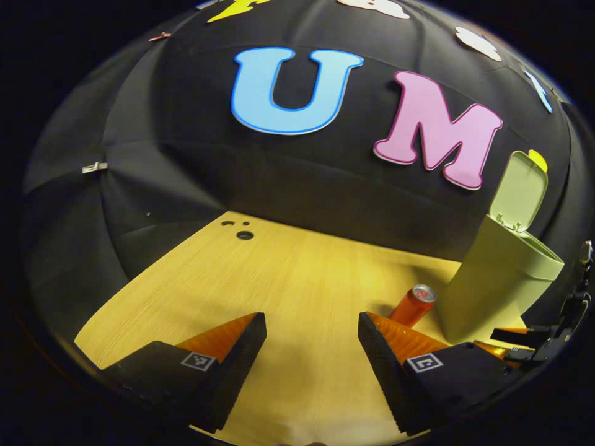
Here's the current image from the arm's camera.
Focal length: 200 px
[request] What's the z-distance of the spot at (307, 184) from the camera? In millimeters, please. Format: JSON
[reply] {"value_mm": 562}
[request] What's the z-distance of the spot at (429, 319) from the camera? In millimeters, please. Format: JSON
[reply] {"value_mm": 333}
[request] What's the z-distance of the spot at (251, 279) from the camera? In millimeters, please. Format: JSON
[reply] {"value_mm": 415}
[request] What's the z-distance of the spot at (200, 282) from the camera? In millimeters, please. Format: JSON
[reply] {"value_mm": 376}
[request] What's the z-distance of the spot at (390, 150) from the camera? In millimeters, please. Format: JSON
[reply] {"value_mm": 448}
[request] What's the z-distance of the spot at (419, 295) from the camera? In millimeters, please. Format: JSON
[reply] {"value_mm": 275}
